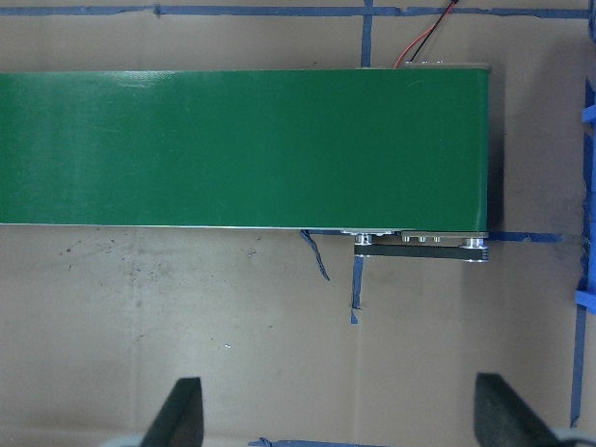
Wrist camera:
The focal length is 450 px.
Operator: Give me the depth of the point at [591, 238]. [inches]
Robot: 18 inches
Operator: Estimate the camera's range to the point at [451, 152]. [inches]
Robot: 16 inches
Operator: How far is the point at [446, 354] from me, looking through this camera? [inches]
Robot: 19 inches
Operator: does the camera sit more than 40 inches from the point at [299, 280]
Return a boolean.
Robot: False
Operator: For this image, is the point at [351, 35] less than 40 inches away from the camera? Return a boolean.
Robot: True
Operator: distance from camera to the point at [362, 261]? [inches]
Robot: 19 inches
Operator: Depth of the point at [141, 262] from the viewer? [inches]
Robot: 20 inches
